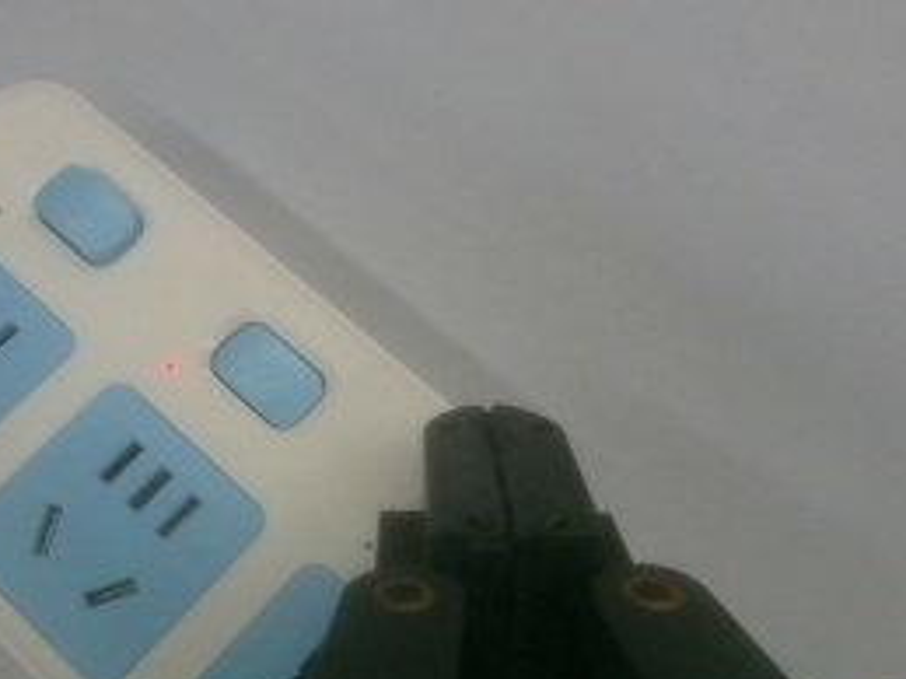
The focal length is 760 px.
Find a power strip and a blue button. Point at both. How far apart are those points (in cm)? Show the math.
Power strip: pixel (106, 411), depth: about 11.8 cm
Blue button: pixel (89, 211), depth: about 12.7 cm
Gap in the image plane: about 3.4 cm
Depth gap = 12.7 - 11.8 = 0.9 cm
Distance = sqrt(gap in the image plane^2 + depth gap^2) = sqrt(3.4^2 + 0.9^2) = 3.5 cm
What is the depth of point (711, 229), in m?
0.16
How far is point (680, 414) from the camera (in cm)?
15.2
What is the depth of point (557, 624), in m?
0.08
